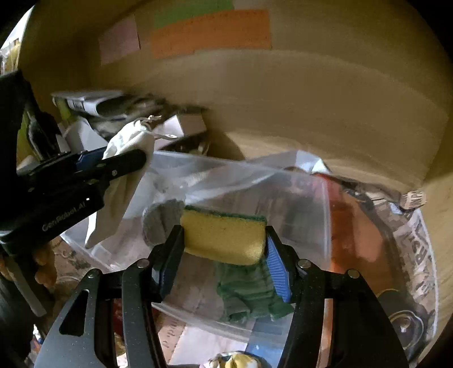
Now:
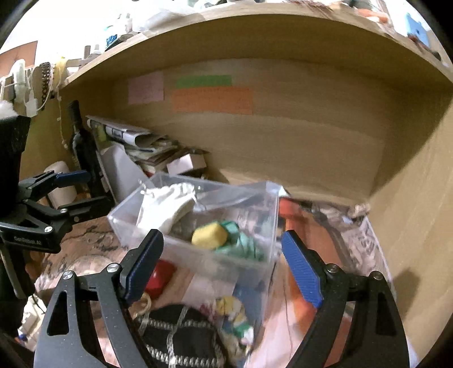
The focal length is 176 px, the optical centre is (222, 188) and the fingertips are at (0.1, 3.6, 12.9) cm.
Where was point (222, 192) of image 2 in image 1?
[229, 170]
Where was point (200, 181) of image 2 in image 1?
[193, 157]
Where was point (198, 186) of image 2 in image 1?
[191, 164]
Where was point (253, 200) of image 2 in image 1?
[277, 178]
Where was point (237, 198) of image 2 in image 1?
[252, 177]
